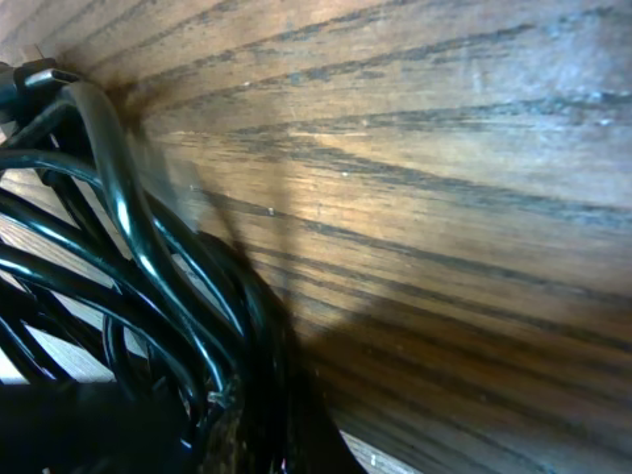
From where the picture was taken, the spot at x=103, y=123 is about 2.8 in away.
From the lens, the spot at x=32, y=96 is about 3.6 in away.
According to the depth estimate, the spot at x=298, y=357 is 3.7 in from the camera.
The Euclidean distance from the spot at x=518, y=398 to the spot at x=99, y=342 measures 4.1 in.
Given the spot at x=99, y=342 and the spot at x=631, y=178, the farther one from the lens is the spot at x=99, y=342.
